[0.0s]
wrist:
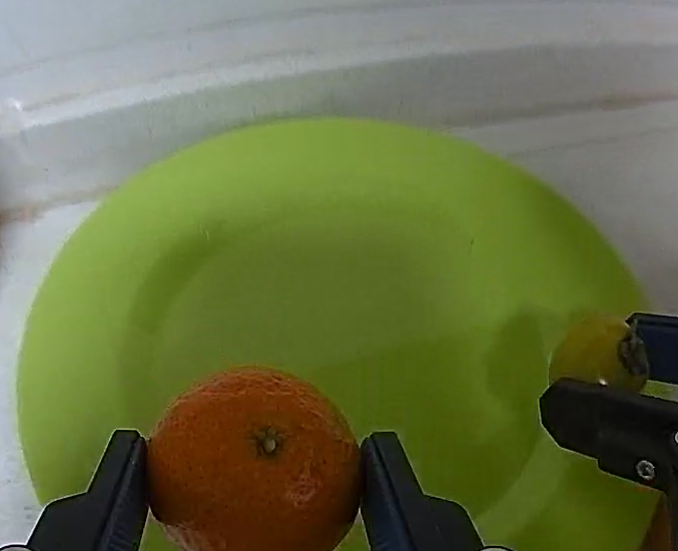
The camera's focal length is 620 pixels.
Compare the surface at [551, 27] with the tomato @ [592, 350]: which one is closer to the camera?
The tomato @ [592, 350].
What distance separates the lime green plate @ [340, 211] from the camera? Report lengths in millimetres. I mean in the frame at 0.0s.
247 millimeters.
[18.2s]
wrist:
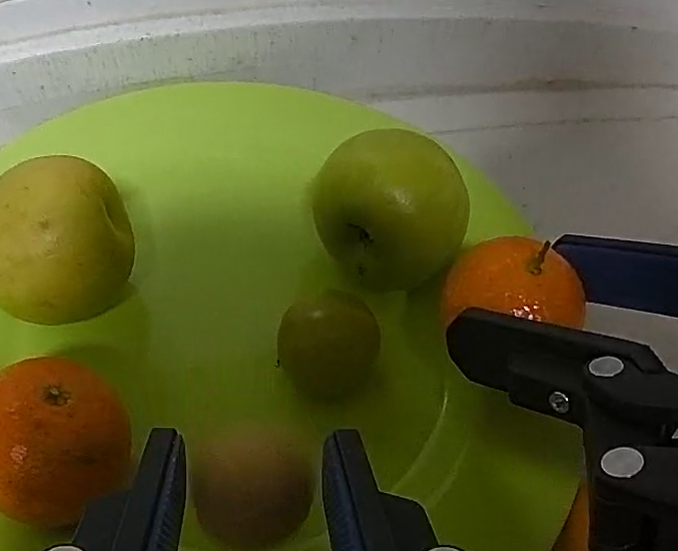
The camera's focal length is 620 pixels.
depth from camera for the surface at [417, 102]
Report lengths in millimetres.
288 millimeters.
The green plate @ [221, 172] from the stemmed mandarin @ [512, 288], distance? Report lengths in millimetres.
121 millimeters.
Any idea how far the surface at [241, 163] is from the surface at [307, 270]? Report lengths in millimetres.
53 millimeters.
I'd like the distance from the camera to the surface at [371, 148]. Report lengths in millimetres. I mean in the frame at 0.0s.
259 millimeters.
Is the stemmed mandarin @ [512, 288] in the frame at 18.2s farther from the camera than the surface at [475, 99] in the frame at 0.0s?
No.
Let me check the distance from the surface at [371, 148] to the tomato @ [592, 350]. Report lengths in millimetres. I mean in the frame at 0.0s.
142 millimeters.
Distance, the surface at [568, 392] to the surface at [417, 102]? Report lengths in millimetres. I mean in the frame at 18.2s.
201 millimeters.
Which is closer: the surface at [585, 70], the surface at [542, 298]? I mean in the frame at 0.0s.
The surface at [542, 298].
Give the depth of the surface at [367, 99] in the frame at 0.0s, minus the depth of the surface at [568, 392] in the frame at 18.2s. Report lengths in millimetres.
157 millimeters.
